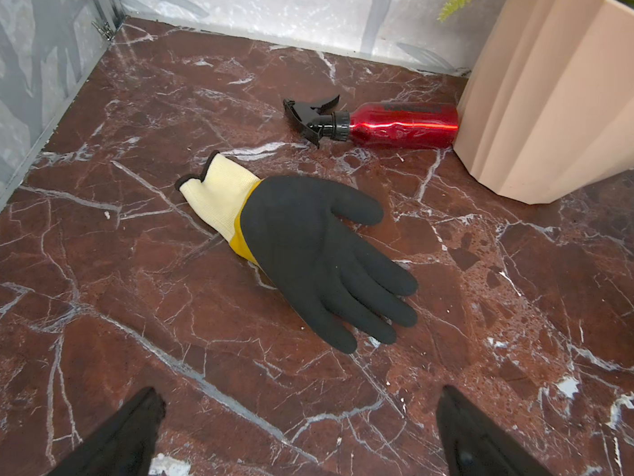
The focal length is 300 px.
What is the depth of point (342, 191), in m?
0.30
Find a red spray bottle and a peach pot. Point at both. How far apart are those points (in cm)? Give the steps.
Red spray bottle: pixel (380, 124), depth ≈ 32.5 cm
Peach pot: pixel (590, 89), depth ≈ 21.6 cm
Offset in the image plane ≈ 12.0 cm
Depth offset = 32.5 - 21.6 = 10.9 cm
Straight-line distance = sqrt(offset in the image plane^2 + depth offset^2) = sqrt(12.0^2 + 10.9^2) = 16.2 cm
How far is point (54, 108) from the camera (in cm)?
40.5
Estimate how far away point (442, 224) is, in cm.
32.4
